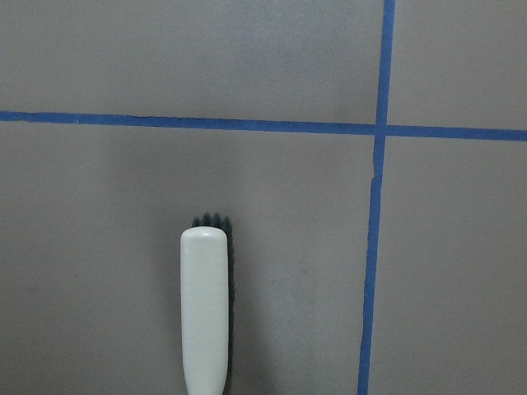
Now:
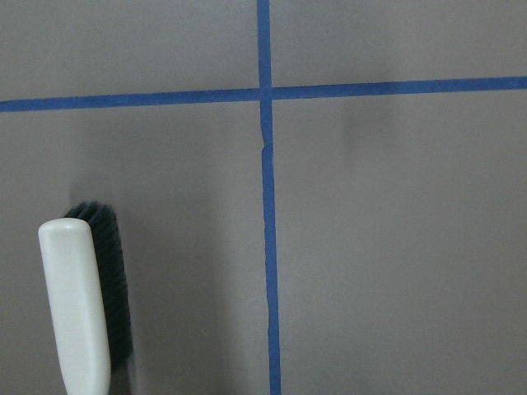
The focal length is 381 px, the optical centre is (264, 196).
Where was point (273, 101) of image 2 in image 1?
[387, 137]
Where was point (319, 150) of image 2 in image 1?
[424, 183]
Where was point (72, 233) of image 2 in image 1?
[210, 241]
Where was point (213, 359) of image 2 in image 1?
[306, 367]
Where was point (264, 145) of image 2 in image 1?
[374, 175]
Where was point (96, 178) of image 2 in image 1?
[219, 192]
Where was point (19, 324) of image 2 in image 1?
[128, 320]
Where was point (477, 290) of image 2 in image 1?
out of view
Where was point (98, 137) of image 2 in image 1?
[225, 155]
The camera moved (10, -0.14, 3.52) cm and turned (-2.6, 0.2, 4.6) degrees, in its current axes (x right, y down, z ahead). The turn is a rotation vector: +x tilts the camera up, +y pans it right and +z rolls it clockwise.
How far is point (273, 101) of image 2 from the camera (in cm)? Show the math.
Match in image 1: (387, 137)
Lens distortion: small
Corrected for the turn = (387, 137) rotated by (2.6, -0.2, -4.6) degrees = (381, 110)
Disparity in x = 381 - 273 = 108 px
Pixels from centre = 381 - 264 = 117 px
Depth = (focal length * move right - pixels from centre * move ahead) / disparity = (381 * 10 - 117 * 3.52) / 108 = (3810 - 411.84) / 108 = 3398.16 / 108 = 31.5 cm
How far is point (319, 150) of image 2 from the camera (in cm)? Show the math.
Match in image 1: (424, 183)
Lens distortion: small
Corrected for the turn = (424, 183) rotated by (2.6, -0.2, -4.6) degrees = (421, 153)
Disparity in x = 421 - 319 = 102 px
Pixels from centre = 421 - 264 = 157 px
Depth = (focal length * move right - pixels from centre * move ahead) / disparity = (381 * 10 - 157 * 3.52) / 102 = (3810 - 552.64) / 102 = 3257.36 / 102 = 31.9 cm
